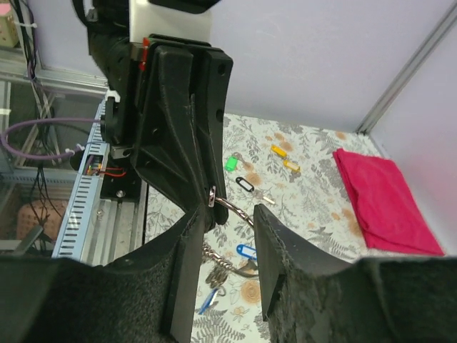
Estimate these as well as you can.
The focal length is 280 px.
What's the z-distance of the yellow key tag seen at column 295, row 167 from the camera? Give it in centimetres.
about 72.0 centimetres
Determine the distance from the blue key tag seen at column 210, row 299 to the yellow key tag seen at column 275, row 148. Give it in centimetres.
about 42.9 centimetres
